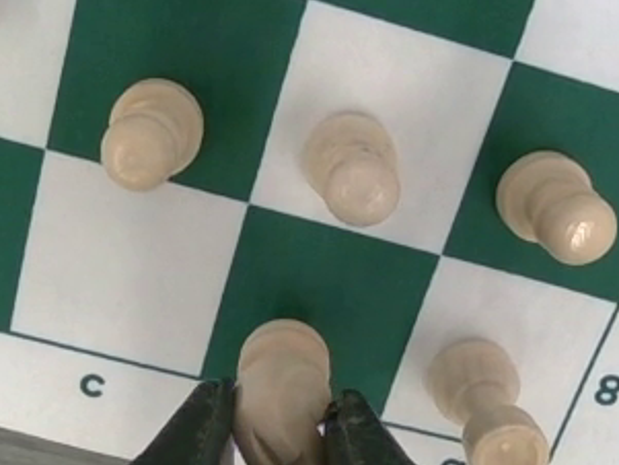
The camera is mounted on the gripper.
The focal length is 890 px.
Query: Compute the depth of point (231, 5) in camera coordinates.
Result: roughly 15.2 cm
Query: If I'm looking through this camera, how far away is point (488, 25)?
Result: roughly 15.5 cm
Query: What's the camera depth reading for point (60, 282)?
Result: roughly 16.5 cm
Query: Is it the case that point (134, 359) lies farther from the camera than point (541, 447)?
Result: yes
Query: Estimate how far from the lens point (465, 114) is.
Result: roughly 15.9 cm
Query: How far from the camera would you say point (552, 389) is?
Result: roughly 17.7 cm
